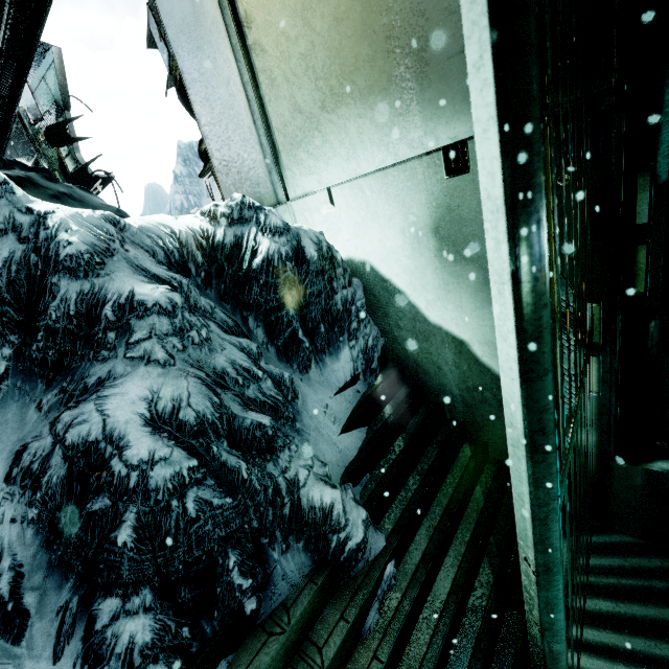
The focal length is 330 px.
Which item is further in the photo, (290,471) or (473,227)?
(473,227)

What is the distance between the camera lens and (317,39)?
211 centimetres

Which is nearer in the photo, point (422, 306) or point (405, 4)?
point (405, 4)

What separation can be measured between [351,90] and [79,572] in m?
2.75

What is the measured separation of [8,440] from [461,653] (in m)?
2.28

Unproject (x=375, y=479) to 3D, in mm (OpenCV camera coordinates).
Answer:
(264, 926, 2139)

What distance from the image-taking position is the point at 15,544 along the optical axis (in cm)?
117

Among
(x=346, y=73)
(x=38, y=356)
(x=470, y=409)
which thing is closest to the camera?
(x=38, y=356)

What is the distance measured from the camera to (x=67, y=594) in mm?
1184

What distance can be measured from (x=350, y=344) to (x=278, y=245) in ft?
3.11

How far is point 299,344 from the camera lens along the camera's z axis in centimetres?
219

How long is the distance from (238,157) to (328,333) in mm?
2155

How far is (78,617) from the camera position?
1176mm

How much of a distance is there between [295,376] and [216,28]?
285 cm

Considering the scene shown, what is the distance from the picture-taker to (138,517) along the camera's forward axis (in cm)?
113

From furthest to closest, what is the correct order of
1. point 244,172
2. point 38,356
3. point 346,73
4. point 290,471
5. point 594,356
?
point 244,172, point 346,73, point 594,356, point 290,471, point 38,356

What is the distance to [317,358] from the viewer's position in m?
2.35

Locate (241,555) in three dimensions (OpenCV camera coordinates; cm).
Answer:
(-41, 97, 147)

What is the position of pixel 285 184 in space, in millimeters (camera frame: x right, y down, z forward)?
(-399, -1231, 2744)

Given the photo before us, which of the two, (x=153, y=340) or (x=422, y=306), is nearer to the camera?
(x=153, y=340)

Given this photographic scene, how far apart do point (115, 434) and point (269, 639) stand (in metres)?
1.13

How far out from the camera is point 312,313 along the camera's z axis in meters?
2.27

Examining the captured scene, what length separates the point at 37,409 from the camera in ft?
4.16
